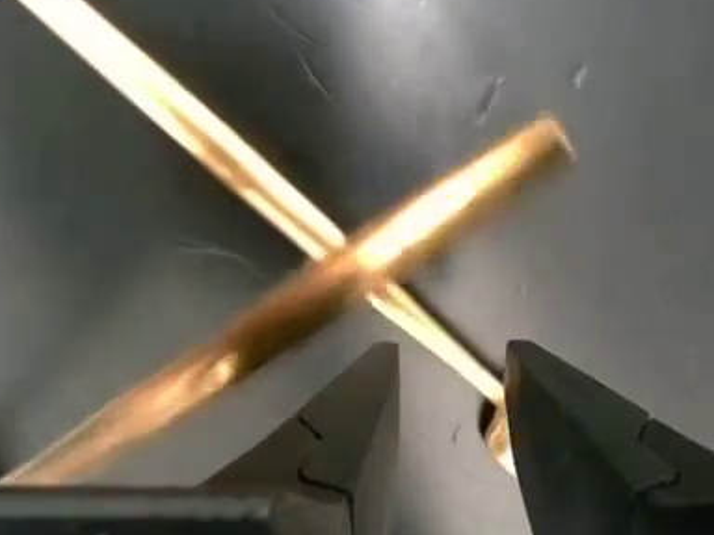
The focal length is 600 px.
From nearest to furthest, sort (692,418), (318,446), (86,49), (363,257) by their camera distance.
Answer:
(318,446), (86,49), (363,257), (692,418)

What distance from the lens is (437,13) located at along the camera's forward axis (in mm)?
112

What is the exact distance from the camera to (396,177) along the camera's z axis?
123mm

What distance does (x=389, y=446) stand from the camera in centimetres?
8.8

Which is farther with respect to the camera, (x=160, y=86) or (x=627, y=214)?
(x=627, y=214)

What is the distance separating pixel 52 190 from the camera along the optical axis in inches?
4.45

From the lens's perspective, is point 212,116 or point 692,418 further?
point 692,418

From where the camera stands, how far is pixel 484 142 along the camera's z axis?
12.3 centimetres

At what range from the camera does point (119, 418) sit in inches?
5.20

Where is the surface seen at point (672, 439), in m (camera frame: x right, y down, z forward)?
(0.037, 0.020, 0.068)

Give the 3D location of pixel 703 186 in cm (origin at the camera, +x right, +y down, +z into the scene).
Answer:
(8.1, -1.9, 13.6)

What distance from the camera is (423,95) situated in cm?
11.8

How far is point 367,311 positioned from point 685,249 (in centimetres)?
7.9

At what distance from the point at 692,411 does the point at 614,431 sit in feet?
0.372

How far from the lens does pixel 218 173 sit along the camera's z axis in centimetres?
11.7

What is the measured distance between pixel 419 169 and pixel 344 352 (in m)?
0.044

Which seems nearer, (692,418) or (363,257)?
(363,257)

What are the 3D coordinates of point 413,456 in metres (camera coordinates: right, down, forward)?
(0.014, 0.047, 0.150)

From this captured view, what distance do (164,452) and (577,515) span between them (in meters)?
0.096

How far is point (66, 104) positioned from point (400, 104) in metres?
0.060

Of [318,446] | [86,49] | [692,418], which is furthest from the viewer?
[692,418]

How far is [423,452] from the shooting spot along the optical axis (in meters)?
0.150
